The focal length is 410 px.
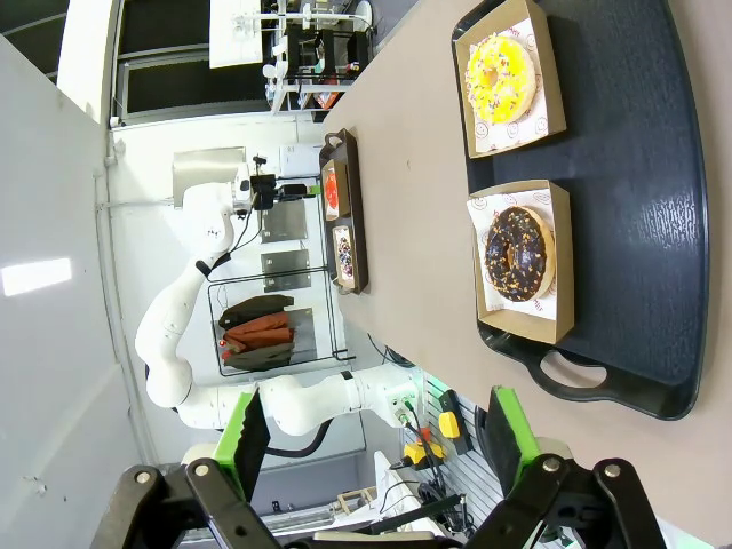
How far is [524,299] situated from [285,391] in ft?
2.478

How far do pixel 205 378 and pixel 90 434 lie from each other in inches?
63.51

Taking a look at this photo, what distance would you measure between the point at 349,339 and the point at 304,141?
2.198 meters

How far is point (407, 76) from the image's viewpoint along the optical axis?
0.623m

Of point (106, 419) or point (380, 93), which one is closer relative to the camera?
point (380, 93)

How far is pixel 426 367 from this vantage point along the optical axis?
710 mm

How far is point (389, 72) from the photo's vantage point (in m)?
0.685

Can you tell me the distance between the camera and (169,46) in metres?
3.575

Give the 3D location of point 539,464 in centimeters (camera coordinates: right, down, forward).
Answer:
(4.2, 4.4, 8.9)

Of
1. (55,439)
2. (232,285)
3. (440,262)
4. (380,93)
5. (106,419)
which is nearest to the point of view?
(440,262)

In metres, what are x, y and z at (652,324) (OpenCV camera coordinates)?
(0.224, 0.031, 0.272)

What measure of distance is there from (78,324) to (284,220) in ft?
7.603

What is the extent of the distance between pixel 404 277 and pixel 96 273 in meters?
3.614

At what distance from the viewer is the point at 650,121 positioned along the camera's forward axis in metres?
0.244

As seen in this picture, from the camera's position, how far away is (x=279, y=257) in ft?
14.143

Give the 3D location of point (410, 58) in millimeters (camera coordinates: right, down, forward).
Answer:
(69, -365, 605)

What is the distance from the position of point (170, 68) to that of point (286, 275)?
263.3 centimetres

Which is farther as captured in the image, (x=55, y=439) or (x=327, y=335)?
(x=327, y=335)

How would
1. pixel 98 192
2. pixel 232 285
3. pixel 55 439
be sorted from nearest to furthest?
1. pixel 55 439
2. pixel 98 192
3. pixel 232 285

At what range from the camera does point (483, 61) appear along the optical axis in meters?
0.375

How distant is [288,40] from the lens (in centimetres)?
258.7

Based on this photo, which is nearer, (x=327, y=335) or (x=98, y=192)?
(x=98, y=192)

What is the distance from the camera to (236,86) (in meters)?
3.945
